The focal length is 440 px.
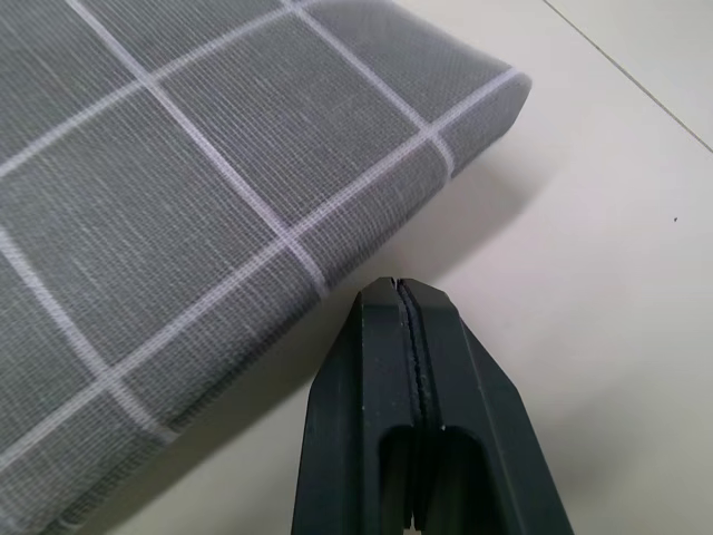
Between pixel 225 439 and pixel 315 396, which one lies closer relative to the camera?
pixel 315 396

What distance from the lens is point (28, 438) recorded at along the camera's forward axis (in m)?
0.067

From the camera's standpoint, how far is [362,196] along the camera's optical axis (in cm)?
7.9

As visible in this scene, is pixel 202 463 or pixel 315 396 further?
pixel 202 463

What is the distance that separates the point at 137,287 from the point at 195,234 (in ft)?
0.043

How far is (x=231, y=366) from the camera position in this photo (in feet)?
0.241

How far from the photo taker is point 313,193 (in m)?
0.079

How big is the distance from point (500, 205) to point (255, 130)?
0.235ft

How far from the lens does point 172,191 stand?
0.267ft

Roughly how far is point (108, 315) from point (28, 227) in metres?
0.024

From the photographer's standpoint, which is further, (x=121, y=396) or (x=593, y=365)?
(x=593, y=365)

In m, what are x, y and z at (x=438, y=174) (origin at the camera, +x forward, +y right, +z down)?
(0.086, 0.017, -0.018)

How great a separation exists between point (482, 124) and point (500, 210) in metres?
0.038

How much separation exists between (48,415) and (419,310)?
62 millimetres

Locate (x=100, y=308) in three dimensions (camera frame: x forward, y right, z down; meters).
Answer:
(0.073, -0.042, 0.007)

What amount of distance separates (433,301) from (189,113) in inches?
2.29

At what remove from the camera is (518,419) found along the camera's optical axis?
0.202 feet

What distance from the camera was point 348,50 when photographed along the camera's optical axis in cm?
9.1

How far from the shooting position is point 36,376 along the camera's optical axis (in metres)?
0.070

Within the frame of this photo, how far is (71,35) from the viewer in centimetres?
8.8

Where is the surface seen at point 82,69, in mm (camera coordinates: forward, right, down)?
(86, -53, -39)
